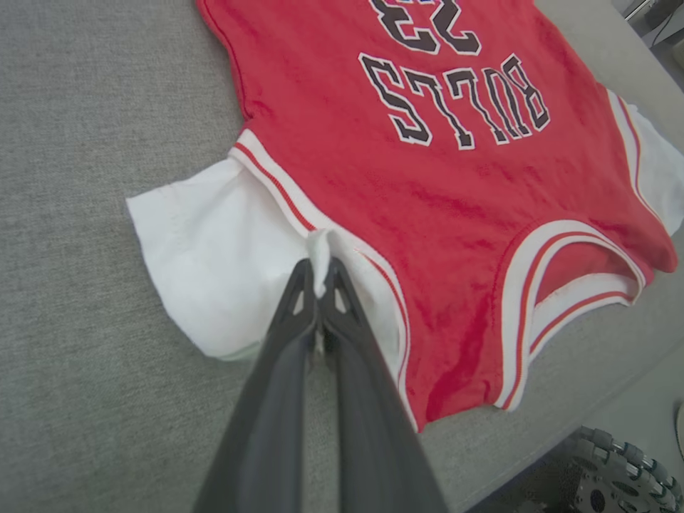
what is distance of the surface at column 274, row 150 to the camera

16.5 centimeters

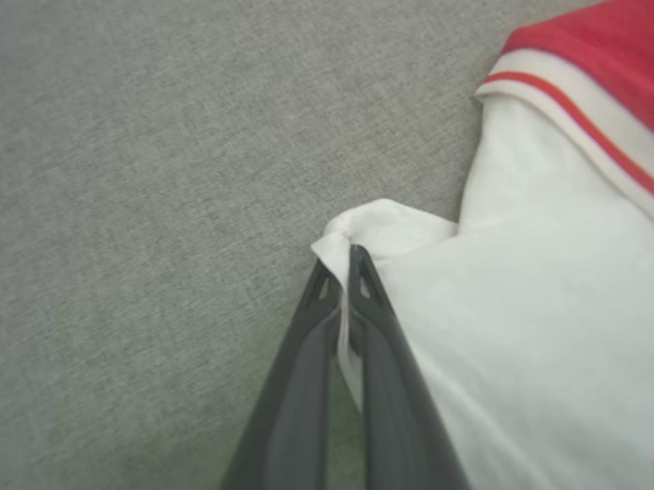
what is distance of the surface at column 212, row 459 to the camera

9.7 centimeters

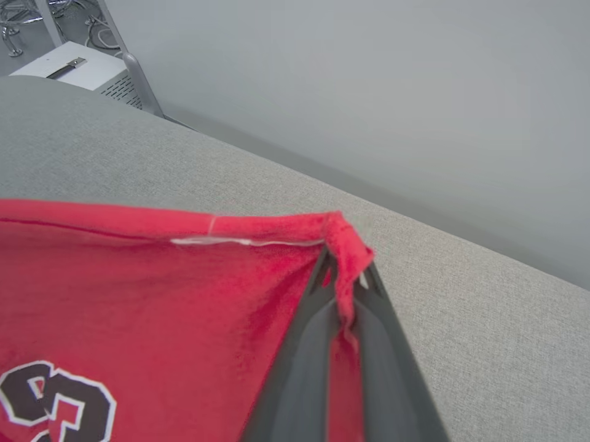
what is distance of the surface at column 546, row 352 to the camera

26.3 centimeters

